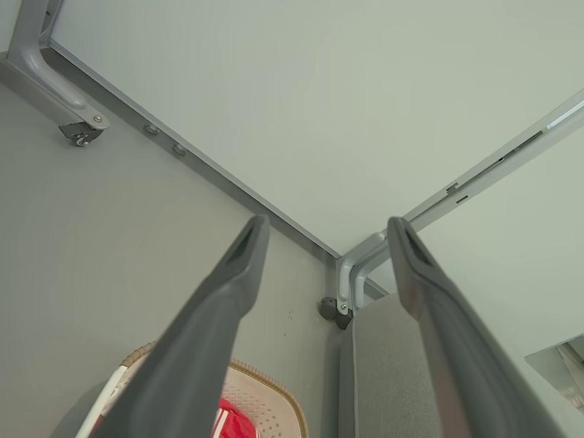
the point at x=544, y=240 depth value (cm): 84
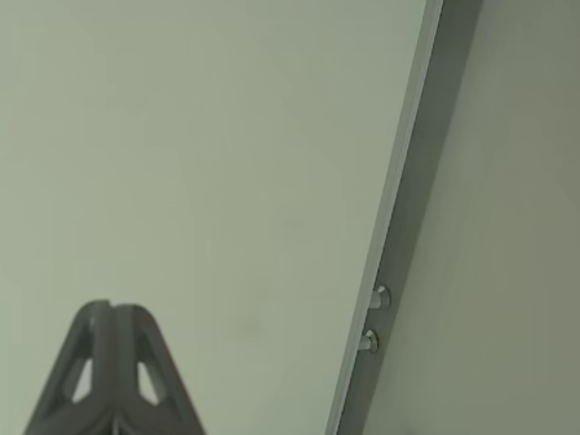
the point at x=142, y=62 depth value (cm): 72
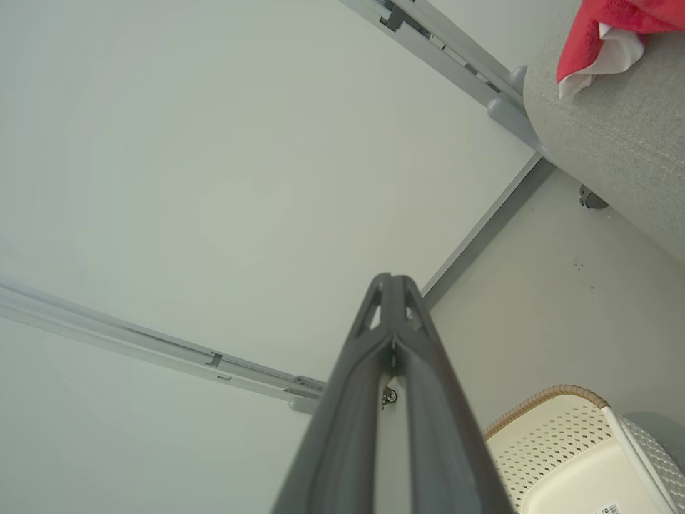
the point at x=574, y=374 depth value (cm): 53
